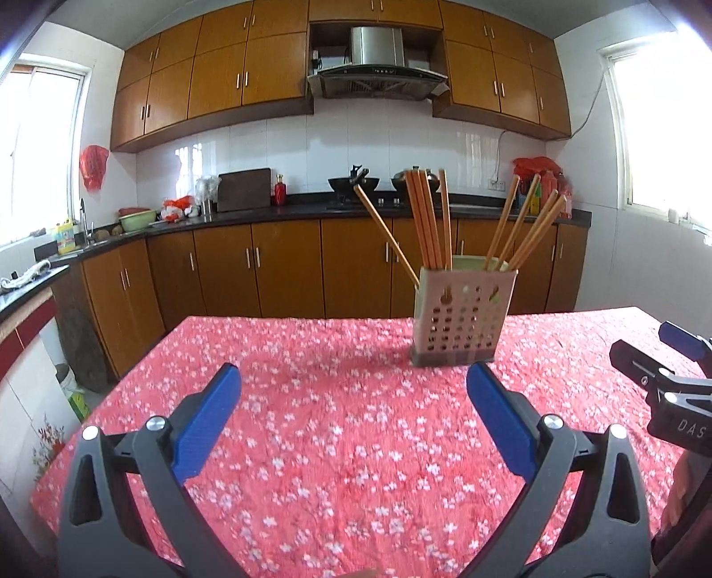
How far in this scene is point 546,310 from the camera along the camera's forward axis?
1.65 meters

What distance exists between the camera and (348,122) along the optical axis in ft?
5.58

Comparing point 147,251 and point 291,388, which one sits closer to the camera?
point 291,388

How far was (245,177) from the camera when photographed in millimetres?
1740

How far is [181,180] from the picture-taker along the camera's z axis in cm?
175.4

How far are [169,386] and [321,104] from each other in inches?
78.83

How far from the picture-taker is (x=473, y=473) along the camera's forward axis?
0.642 ft

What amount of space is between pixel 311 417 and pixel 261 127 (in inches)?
80.37

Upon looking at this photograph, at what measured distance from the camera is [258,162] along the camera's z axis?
1767mm

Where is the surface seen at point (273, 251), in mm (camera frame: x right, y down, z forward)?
(-441, -211, 1420)

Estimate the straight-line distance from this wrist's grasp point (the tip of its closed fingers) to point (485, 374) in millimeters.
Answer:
62

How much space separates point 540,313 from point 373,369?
1.85m

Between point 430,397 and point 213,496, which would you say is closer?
point 213,496

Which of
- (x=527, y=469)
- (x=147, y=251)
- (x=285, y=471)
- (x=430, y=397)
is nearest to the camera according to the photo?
(x=527, y=469)

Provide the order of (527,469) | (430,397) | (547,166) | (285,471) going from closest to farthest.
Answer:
(527,469) → (285,471) → (430,397) → (547,166)

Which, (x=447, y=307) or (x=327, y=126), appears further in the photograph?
(x=327, y=126)

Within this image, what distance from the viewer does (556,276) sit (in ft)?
5.12

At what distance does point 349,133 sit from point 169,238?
1401 millimetres

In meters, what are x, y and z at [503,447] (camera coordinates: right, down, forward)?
(0.050, 0.053, 0.071)

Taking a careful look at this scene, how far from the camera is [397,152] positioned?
70.59 inches

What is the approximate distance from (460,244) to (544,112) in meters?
1.34

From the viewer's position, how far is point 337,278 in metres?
1.50

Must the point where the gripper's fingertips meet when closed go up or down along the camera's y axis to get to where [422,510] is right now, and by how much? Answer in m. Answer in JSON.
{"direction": "down", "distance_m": 0.147}

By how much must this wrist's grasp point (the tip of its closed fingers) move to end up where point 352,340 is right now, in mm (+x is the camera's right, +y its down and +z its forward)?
(-4, 45, 306)

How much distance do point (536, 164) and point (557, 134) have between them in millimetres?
345

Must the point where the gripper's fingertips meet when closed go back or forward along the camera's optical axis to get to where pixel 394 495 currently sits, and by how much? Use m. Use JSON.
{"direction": "forward", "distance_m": 0.054}

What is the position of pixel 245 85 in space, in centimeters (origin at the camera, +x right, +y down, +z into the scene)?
(-67.8, -127.4, 124.5)
